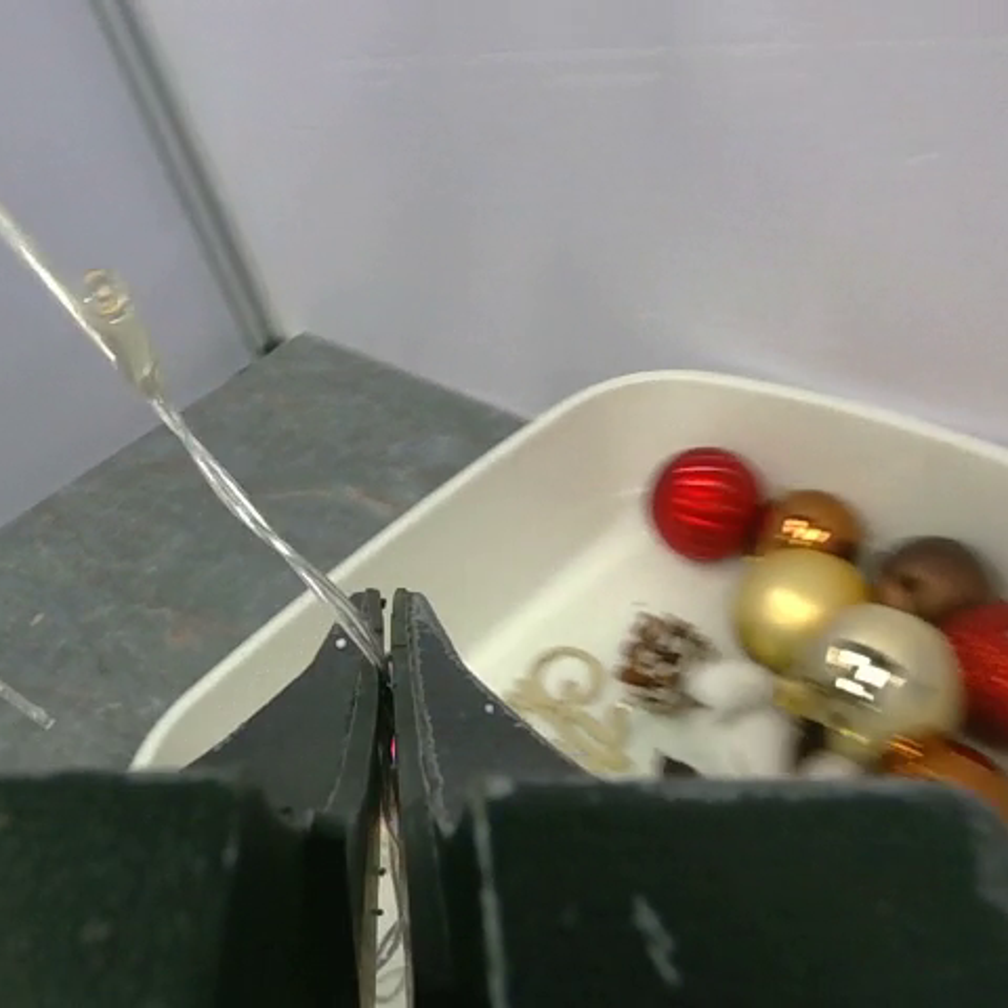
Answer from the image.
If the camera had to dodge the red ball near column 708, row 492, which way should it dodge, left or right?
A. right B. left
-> B
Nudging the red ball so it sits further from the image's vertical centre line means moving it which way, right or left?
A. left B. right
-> B
